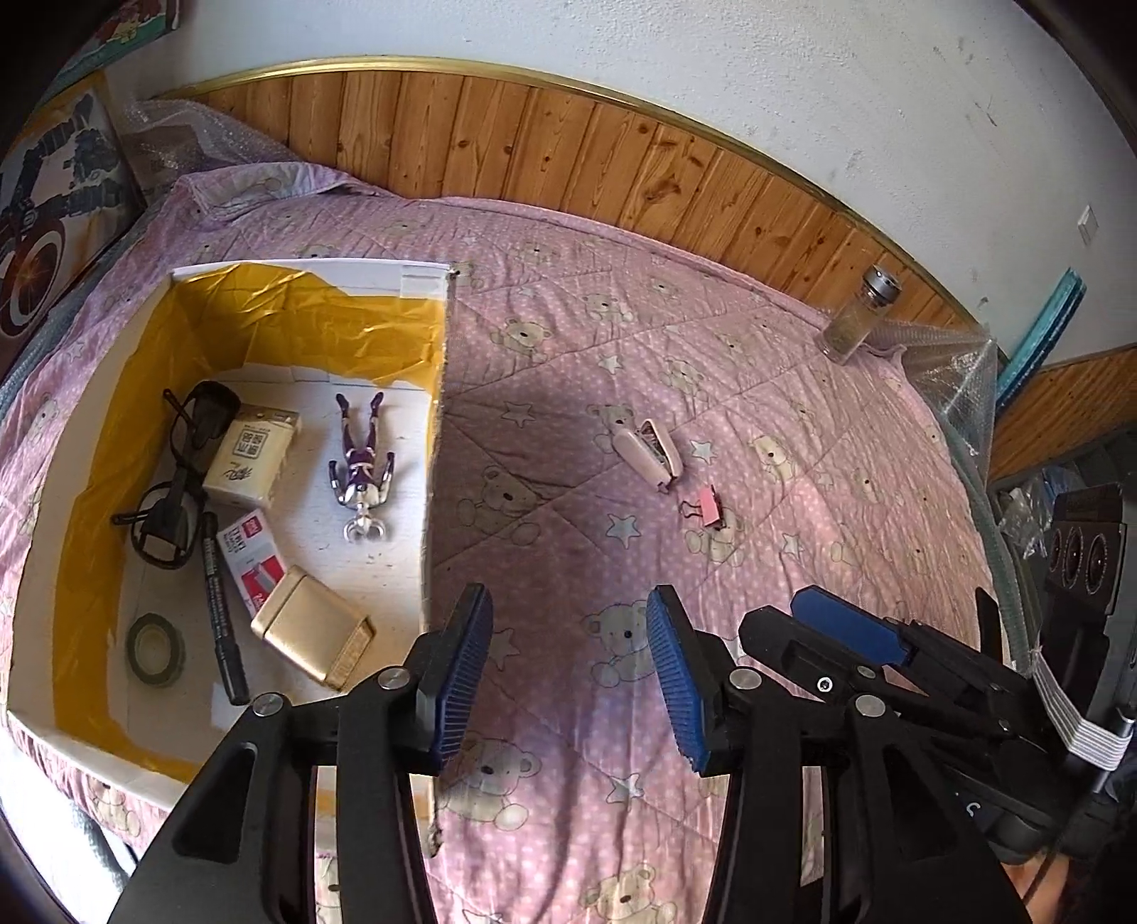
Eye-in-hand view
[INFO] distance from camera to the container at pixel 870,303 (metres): 0.533
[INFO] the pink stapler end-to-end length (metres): 0.060
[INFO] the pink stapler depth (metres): 0.345
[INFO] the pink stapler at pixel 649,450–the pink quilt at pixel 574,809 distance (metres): 0.266
